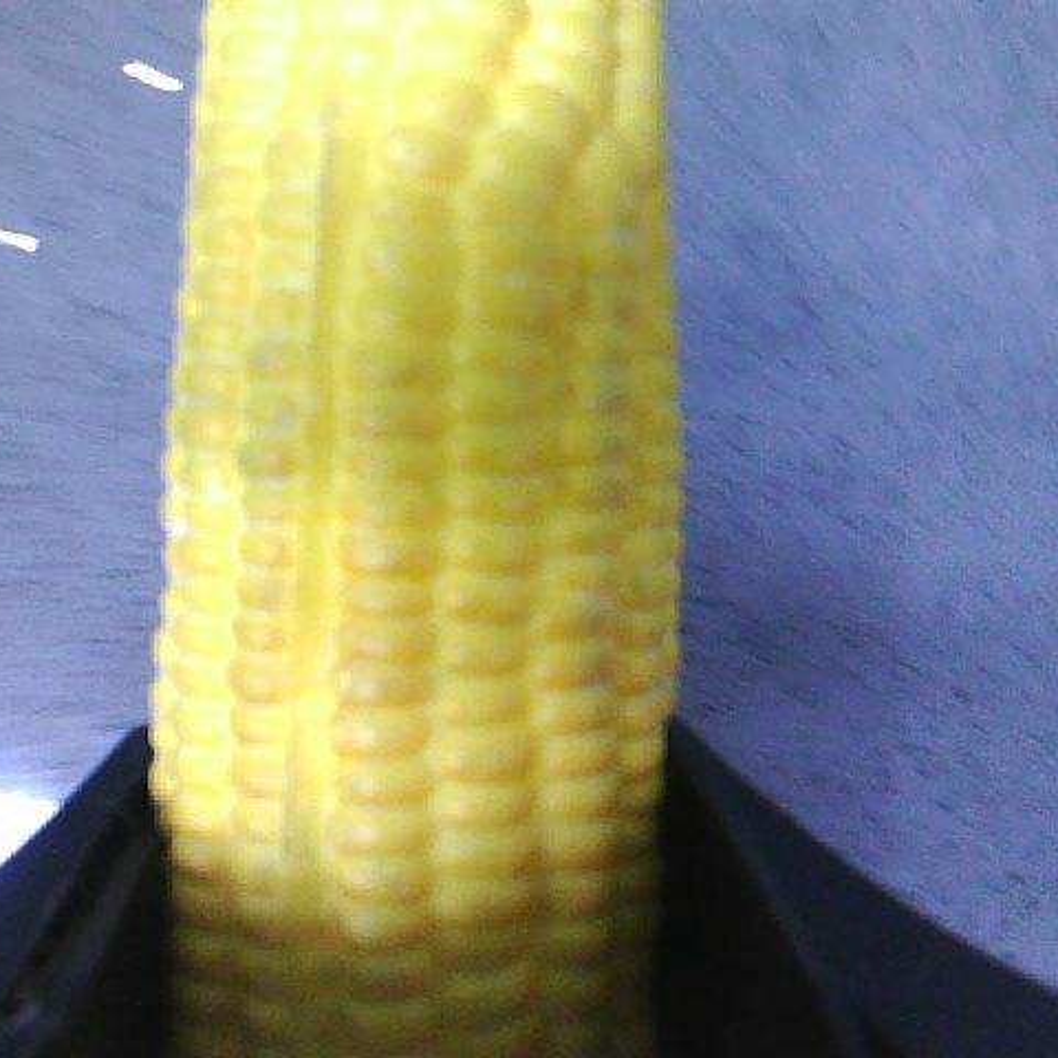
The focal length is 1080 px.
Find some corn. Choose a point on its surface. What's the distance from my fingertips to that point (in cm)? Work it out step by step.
Where the fingertips would meet: at (408, 801), depth: about 11.7 cm
Corn: at (415, 644), depth: about 7.9 cm
Forward = object depth - fingertip depth = 7.9 - 11.7 = -3.8 cm
Right of the fingertips: about 0.0 cm
Down from the fingertips: about -2.2 cm
Straight-line distance = sqrt(forward^2 + right^2 + down^2) = sqrt((-3.8)^2 + 0.0^2 + (-2.2)^2) = 4.4 cm
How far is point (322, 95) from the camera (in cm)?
8.3
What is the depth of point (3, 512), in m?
0.27
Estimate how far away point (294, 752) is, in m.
0.08
